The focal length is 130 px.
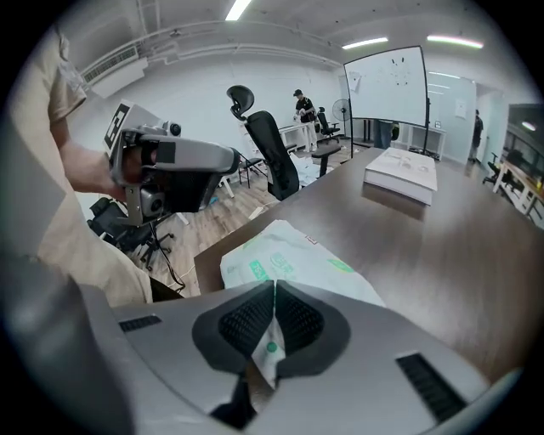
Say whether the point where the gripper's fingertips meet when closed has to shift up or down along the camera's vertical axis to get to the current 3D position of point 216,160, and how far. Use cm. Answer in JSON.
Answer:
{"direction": "up", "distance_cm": 10.6}

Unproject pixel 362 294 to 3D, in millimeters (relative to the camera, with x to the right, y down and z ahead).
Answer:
(76, 67, 91)

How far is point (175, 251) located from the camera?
1.444m

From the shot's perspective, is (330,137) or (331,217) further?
(330,137)

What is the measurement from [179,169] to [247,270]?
0.407 feet

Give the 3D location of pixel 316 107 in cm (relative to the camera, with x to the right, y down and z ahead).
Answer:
(125.2, -343.8, 311.9)

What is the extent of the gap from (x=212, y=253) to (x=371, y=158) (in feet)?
1.935

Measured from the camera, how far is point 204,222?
1803mm

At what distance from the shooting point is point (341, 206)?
242mm

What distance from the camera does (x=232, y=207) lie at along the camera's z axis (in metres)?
1.912

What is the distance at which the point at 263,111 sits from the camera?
56.2 centimetres

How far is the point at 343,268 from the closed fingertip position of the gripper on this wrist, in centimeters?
7.8

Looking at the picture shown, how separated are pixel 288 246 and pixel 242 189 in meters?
2.350

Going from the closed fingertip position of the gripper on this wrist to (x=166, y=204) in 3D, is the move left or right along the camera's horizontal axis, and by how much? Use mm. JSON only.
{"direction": "left", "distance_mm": 147}

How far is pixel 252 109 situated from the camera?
7.877 feet

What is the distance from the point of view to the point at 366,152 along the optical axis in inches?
17.38

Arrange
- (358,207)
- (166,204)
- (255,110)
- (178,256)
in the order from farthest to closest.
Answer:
(255,110)
(178,256)
(358,207)
(166,204)

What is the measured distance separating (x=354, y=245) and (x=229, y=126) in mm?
3198

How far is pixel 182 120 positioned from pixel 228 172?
307.8cm

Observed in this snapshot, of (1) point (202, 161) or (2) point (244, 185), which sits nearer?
(1) point (202, 161)

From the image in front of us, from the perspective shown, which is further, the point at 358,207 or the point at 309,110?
the point at 309,110

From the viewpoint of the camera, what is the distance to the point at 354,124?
3.355 meters

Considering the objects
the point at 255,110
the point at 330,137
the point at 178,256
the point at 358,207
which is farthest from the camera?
the point at 330,137

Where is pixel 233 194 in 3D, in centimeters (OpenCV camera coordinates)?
(-75.4, -42.2, 218.3)

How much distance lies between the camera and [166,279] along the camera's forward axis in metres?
1.105

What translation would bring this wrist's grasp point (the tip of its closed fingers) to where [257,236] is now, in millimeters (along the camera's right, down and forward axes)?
(-18, -28, 70)

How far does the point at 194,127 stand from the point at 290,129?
207.9 centimetres
